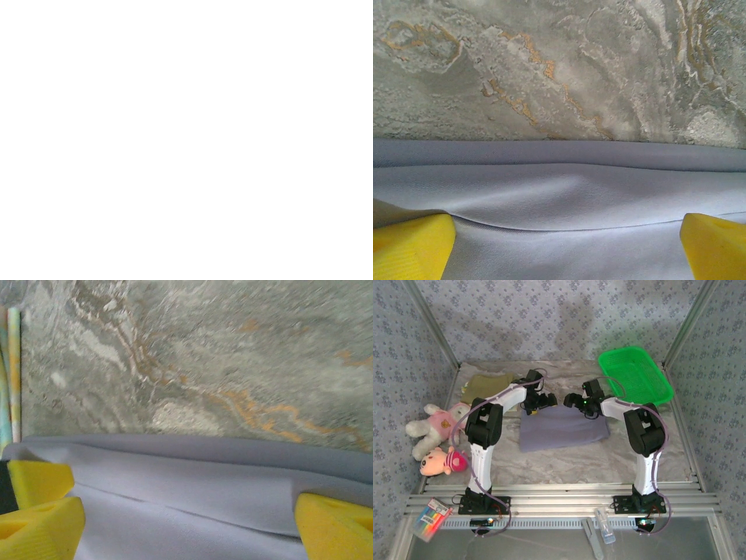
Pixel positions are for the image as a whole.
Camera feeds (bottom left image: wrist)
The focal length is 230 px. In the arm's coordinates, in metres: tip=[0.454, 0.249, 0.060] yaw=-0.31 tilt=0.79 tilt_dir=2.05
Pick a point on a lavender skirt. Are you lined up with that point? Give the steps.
Lavender skirt: at (204, 496)
Spot straight below the gripper: (222, 492)
Offset right in the picture ~ -0.010 m
Offset up in the picture ~ -0.003 m
Picture right, in the arm's axes = (cos(yaw), sin(yaw)) = (cos(-0.31), sin(-0.31)) = (0.952, -0.305)
Picture up, in the arm's axes = (-sin(yaw), cos(yaw)) = (0.305, 0.952)
Move = offset right * picture right + offset up * picture up = -0.010 * (0.952, -0.305) + (-0.003) * (0.305, 0.952) = (-0.010, 0.000) m
Goal = tip + move = (0.454, 0.249) + (-0.010, 0.000) = (0.444, 0.249) m
Distance to move = sqrt((-0.010)**2 + 0.000**2) = 0.010 m
Lined up (within 0.02 m)? 0.010 < 0.02, so yes
